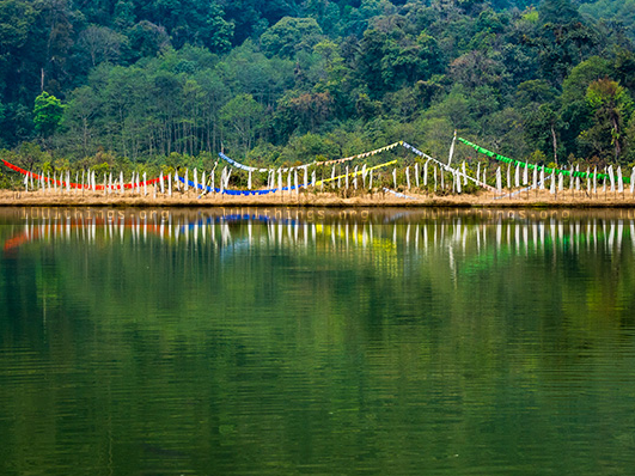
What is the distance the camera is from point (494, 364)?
14.0m

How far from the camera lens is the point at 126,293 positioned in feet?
69.4

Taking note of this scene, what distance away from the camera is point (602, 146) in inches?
2291

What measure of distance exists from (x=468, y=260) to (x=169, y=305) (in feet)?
31.0

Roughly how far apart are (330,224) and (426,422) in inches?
1254

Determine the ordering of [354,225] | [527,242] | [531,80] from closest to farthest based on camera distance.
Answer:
[527,242], [354,225], [531,80]

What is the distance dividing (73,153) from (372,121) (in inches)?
734

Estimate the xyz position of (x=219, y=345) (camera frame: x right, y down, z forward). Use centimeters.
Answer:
(-118, 129, 1555)

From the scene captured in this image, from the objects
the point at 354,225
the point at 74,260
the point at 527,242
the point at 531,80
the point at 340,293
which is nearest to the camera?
the point at 340,293

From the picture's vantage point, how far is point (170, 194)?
55.6 metres

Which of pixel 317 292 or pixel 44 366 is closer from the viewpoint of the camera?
pixel 44 366

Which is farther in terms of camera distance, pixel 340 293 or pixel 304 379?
pixel 340 293

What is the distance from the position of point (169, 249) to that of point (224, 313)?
13070mm

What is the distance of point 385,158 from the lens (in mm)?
62949

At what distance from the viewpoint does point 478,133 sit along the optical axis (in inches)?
2684

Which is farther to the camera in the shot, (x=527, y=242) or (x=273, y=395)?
(x=527, y=242)

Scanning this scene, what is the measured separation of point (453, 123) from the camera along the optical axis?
69.6m

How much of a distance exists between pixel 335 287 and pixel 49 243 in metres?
13.9

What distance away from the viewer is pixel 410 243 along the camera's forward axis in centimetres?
3283

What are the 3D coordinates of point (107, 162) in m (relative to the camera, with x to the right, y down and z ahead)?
(-11.08, -4.01, 68.33)

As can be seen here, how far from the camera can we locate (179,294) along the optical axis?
20978 mm

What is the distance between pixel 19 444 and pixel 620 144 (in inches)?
1989

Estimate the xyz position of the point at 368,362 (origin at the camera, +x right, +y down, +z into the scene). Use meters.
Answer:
(0.57, 1.39, 14.25)
